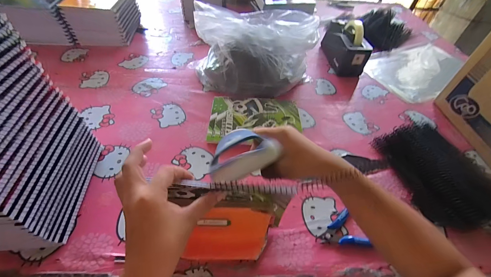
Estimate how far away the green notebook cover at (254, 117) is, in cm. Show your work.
Opposite edges: (209, 120), (300, 120)
True span: about 21.8 cm
Span in pixels = 300 - 209 = 91 px
Focal length: about 240 px
Distance = focal length * true span / span in pixels = 240 * 21.8 / 91 = 57.5 cm
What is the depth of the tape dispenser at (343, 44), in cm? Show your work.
Opposite edges: (346, 20), (346, 77)
True span: about 18.0 cm
Span in pixels = 77 - 20 = 57 px
Distance = focal length * true span / span in pixels = 240 * 18.0 / 57 = 75.8 cm
